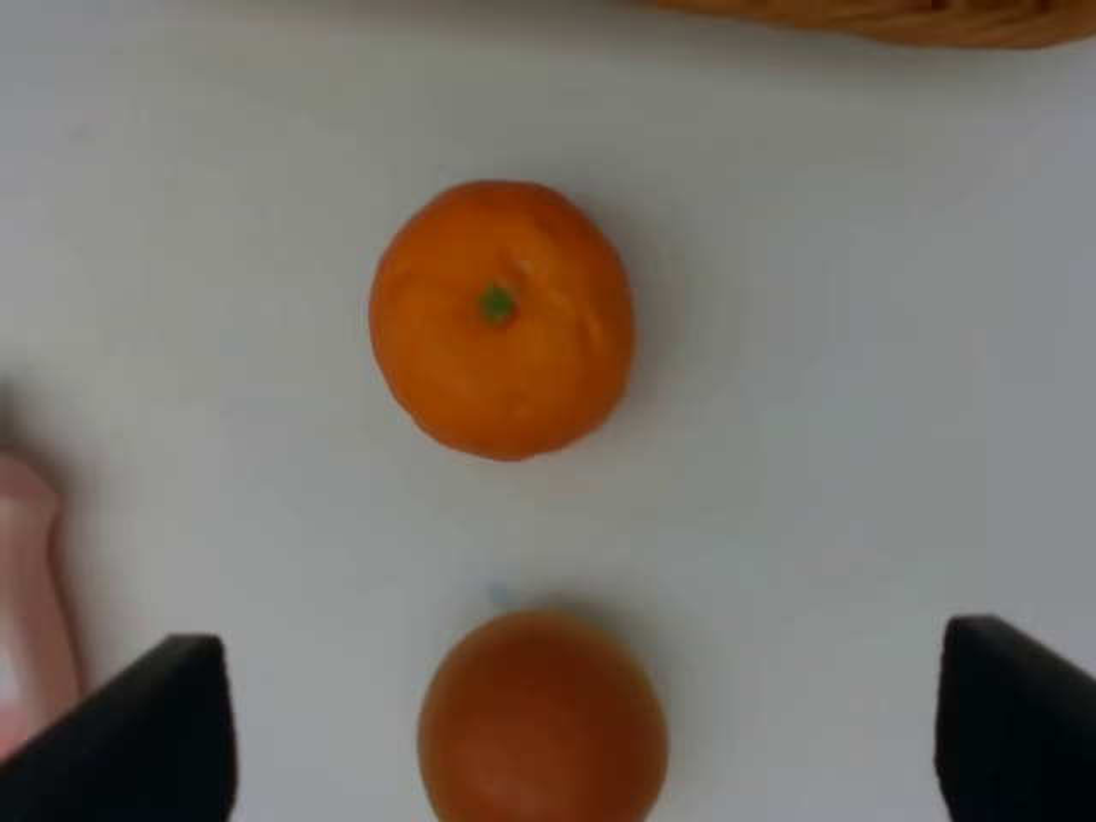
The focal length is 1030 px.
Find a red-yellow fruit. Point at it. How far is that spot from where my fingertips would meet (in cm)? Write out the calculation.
Where the fingertips would meet: pixel (585, 682), depth ≈ 12.0 cm
Red-yellow fruit: pixel (542, 720), depth ≈ 25.8 cm
Ahead = object depth - fingertip depth = 25.8 - 12.0 = 13.8 cm
Right of the fingertips ≈ -0.6 cm
Down from the fingertips ≈ 4.5 cm
Total distance = sqrt(ahead^2 + right^2 + down^2) = sqrt(13.8^2 + (-0.6)^2 + 4.5^2) = 14.5 cm
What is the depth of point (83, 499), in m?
0.324
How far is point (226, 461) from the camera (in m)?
0.322
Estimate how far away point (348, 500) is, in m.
0.319
